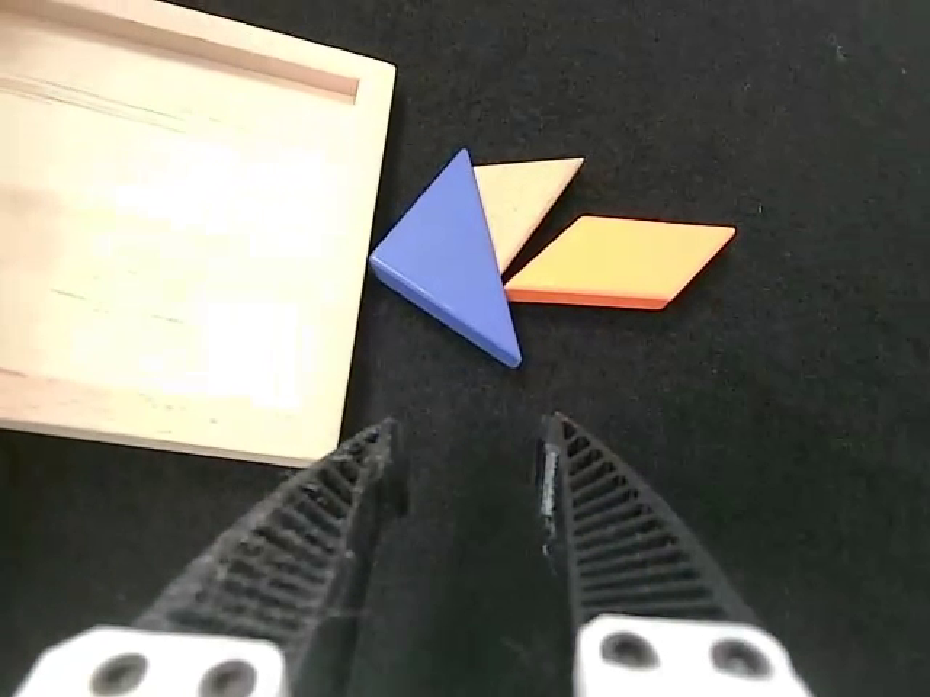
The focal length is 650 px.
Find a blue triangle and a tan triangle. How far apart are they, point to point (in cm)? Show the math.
Blue triangle: at (438, 260), depth ≈ 17.5 cm
Tan triangle: at (520, 192), depth ≈ 18.8 cm
Difference across the image ≈ 3.1 cm
Depth difference = 18.8 − 17.5 = 1.3 cm
Straight-line distance = √(difference across the image² + depth difference²) = √(3.1² + 1.3²) = 3.4 cm
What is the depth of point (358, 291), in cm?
17.2
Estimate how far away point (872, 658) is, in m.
0.164
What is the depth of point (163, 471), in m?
0.149
